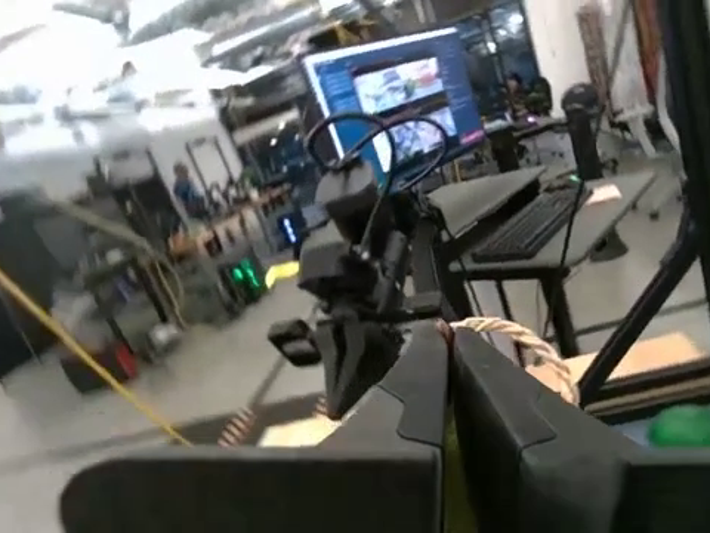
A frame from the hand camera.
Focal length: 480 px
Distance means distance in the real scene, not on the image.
From the point at (216, 267), how far is the point at (176, 82)? No need to be exact. Don't use digits.
=> Six feet
Depth estimate for the point at (216, 267), please. No need to be exact. Don't use digits.
=> Fifteen feet
From the camera, how far is the point at (187, 128)? No need to be exact. Don't use digits.
=> Sixteen feet
Need to know the nearer one: the point at (271, 416) or the point at (139, 188).
=> The point at (271, 416)
What's the camera's distance to the point at (222, 317)? No need to be exact. Don't use digits.
=> Fifteen feet
